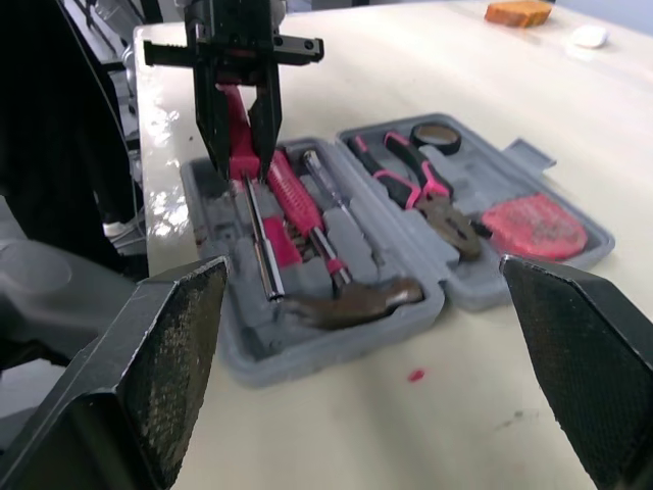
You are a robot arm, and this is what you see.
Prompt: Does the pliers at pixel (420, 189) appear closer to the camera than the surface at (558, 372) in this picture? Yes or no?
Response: No.

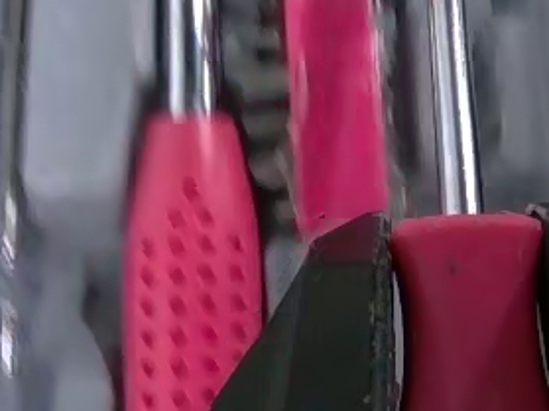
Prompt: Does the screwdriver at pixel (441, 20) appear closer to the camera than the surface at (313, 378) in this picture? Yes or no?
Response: No.

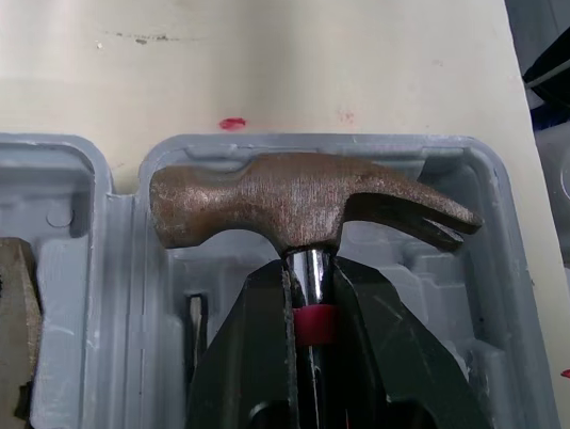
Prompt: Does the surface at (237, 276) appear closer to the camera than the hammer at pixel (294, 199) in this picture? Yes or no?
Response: No.

